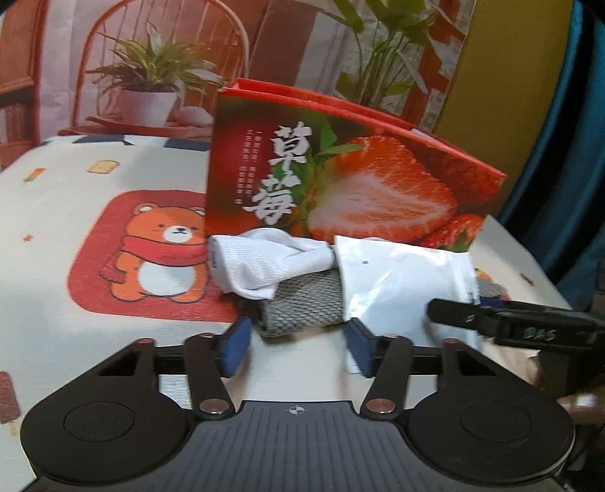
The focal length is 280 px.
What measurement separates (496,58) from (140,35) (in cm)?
83.9

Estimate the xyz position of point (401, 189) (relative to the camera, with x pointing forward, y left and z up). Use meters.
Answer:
(0.227, -0.087, 0.056)

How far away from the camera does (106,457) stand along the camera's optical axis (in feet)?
0.113

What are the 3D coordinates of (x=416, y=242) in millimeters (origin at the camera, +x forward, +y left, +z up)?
(265, -118, 13)

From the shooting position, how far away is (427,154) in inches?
8.28

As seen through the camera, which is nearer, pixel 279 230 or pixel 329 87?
pixel 279 230

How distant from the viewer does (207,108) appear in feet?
1.721

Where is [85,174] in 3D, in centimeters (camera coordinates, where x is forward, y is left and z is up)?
(27.3, 27.2, 10.2)

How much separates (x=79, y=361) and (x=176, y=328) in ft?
0.227

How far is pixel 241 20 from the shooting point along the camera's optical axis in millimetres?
412

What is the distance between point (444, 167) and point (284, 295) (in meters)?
0.176

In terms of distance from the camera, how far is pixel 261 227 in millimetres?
232

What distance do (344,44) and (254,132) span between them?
487mm

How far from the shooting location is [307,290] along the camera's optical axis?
0.194 metres

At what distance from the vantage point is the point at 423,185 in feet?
0.748

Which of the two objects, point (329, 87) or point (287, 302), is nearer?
point (287, 302)

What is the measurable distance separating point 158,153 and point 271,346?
33.9 cm

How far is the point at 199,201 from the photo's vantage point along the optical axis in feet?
0.929

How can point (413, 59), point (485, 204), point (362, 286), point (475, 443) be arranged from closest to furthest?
point (475, 443) → point (362, 286) → point (485, 204) → point (413, 59)

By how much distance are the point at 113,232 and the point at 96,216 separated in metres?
0.036

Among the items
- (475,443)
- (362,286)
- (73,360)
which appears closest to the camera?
(475,443)

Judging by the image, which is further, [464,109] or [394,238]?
[464,109]

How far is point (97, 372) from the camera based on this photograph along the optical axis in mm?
63
